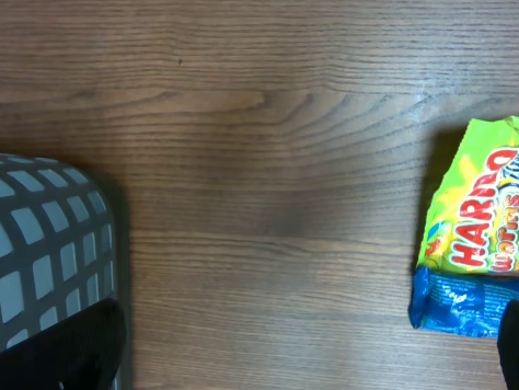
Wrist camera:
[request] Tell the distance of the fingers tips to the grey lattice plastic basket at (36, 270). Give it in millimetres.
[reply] About 180 millimetres straight-line.
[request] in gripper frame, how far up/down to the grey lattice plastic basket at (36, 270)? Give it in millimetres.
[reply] You'd move 52 millimetres down.
